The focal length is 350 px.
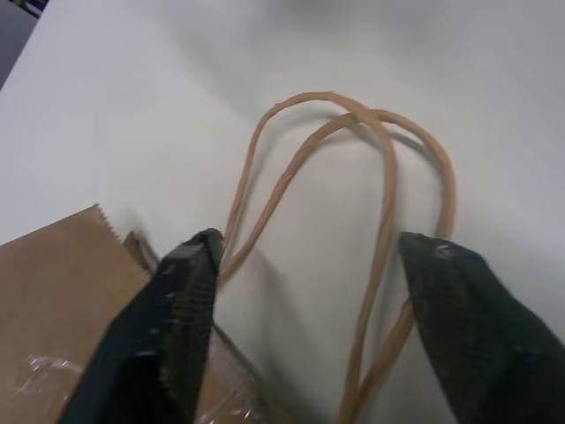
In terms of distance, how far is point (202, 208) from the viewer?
0.487 feet

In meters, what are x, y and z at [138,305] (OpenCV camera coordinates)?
(-0.028, 0.018, 0.069)

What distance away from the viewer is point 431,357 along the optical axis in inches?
3.22

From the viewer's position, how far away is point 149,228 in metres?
0.166

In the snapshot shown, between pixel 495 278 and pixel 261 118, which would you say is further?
pixel 261 118

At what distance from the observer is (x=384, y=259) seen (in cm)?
10.1

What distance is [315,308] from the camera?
0.108 metres

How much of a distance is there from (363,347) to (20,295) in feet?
0.412

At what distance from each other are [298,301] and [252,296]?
0.019 m

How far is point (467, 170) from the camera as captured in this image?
0.095m

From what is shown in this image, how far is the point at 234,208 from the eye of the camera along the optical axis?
0.449ft

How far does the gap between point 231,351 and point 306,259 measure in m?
0.041

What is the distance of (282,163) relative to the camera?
0.430ft

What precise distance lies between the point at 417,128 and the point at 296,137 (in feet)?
0.146

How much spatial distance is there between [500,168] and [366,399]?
0.232 ft

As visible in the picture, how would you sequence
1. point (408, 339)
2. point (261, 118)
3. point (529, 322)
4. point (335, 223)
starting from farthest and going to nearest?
1. point (261, 118)
2. point (335, 223)
3. point (408, 339)
4. point (529, 322)

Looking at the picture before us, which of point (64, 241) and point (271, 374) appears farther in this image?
point (64, 241)

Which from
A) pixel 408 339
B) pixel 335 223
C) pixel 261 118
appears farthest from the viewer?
pixel 261 118

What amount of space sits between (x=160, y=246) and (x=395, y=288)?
4.22 inches

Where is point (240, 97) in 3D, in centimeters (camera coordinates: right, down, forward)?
(-1.8, -5.2, 15.4)

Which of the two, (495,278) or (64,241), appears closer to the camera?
(495,278)

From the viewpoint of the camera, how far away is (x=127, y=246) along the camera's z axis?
0.544 feet

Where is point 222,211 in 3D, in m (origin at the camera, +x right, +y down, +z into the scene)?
(-0.024, -0.001, 0.142)
